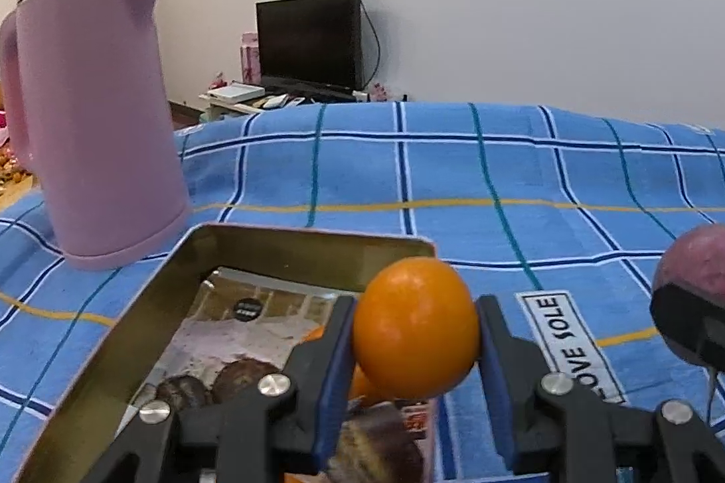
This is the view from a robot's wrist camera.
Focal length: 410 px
> Teleop here, how wide is the orange near (x=415, y=326) so I can set the jaws?
approximately 0.033 meters
> Estimate depth: the orange near (x=415, y=326).
approximately 0.095 meters
> I need to know which is nearer the camera, the blue checked cloth near (x=561, y=164) or the open tin near (x=96, y=363).
the open tin
